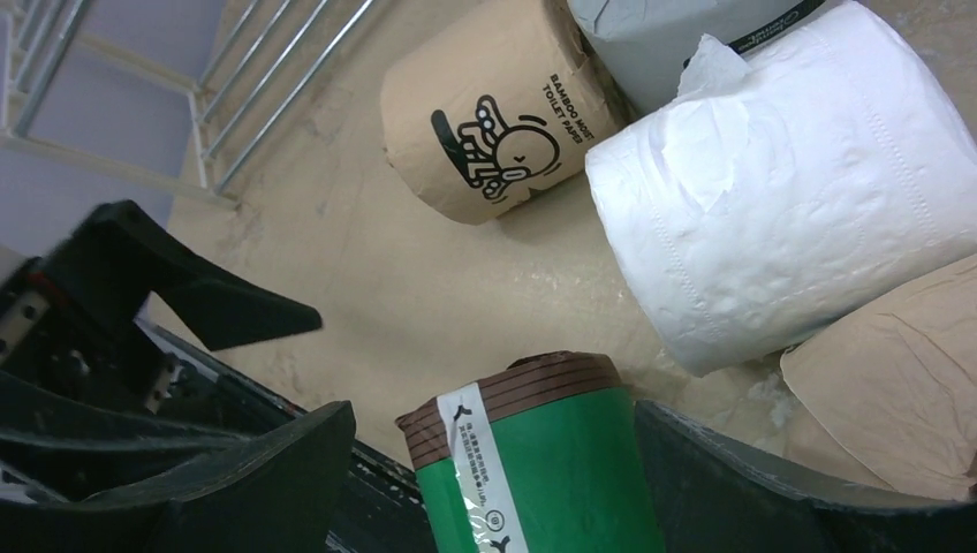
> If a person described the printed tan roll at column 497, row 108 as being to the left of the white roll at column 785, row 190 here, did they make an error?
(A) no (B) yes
(A) no
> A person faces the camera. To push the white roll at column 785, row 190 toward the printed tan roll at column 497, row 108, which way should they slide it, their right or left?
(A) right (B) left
(A) right
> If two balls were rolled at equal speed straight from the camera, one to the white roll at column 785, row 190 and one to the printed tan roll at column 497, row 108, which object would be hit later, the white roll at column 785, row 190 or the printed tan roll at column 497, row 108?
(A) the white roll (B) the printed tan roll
(B) the printed tan roll
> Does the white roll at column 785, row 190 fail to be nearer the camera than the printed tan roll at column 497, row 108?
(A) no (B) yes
(A) no
